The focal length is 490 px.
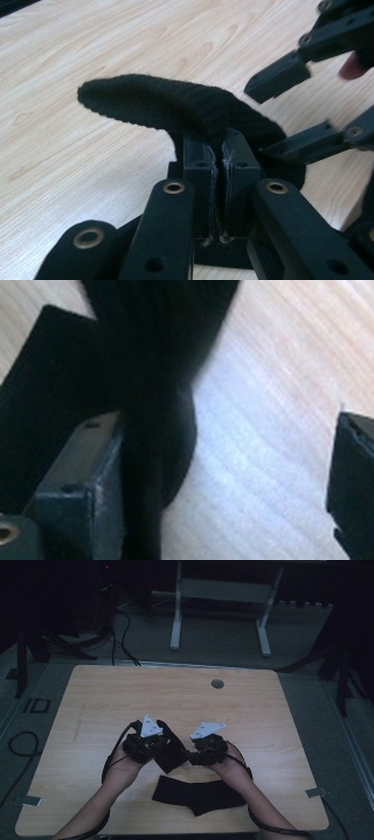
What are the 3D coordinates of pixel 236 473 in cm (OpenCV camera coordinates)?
(1.7, 1.9, 17.1)

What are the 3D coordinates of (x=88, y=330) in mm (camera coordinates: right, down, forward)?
(-39, -36, 195)

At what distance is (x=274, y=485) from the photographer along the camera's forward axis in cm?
17.0

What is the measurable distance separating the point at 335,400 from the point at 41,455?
0.366 feet

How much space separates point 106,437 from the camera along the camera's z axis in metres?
0.087

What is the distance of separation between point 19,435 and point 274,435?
9.2 centimetres

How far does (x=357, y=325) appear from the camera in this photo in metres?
0.208

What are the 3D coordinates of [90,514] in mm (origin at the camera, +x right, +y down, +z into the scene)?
(-14, 14, 70)

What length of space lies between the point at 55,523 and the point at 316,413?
0.448 feet

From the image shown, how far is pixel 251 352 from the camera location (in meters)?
0.197

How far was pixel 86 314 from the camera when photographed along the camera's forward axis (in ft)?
0.658

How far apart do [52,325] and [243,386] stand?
0.079 m

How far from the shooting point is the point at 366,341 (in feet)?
0.669

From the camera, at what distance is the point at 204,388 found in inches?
7.35

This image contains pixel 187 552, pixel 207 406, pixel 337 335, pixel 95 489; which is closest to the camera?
pixel 95 489

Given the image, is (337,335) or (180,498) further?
(337,335)

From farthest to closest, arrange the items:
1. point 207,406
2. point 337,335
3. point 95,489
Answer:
point 337,335, point 207,406, point 95,489

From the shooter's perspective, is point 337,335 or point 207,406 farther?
point 337,335

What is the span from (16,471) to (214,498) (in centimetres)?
6.8

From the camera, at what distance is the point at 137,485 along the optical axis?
0.093 m

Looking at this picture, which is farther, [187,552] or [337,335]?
[337,335]

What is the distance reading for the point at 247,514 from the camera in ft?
0.540
